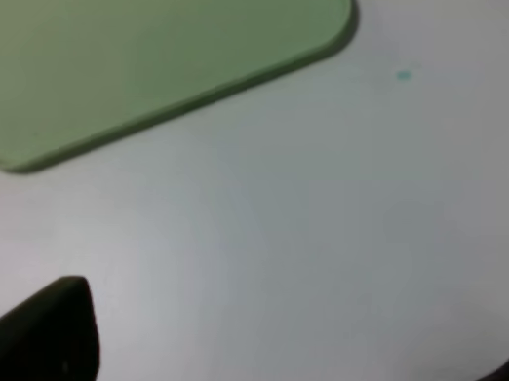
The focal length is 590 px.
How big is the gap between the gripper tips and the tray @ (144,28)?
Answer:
Around 319 mm
